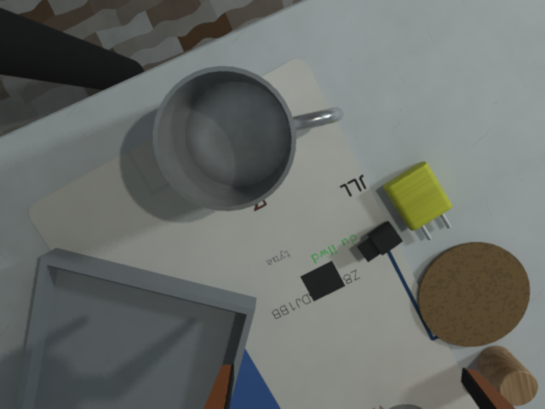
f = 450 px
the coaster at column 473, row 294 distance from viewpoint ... 39.4 centimeters
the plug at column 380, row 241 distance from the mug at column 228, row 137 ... 15.3 centimeters
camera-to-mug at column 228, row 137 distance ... 37.0 centimeters
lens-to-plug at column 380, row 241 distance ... 37.3 centimeters
